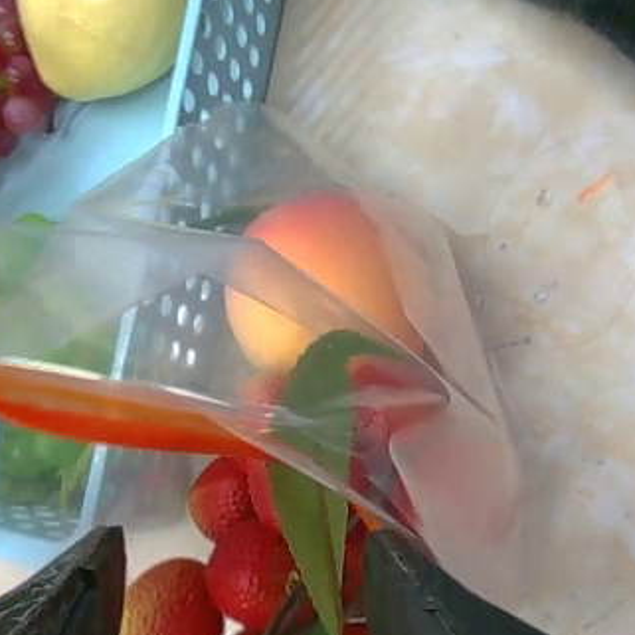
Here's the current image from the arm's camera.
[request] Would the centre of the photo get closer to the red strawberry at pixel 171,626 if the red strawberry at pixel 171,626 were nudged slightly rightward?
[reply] Yes
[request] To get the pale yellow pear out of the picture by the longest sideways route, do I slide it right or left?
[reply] Right
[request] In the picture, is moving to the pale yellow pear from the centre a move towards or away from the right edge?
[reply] Away from
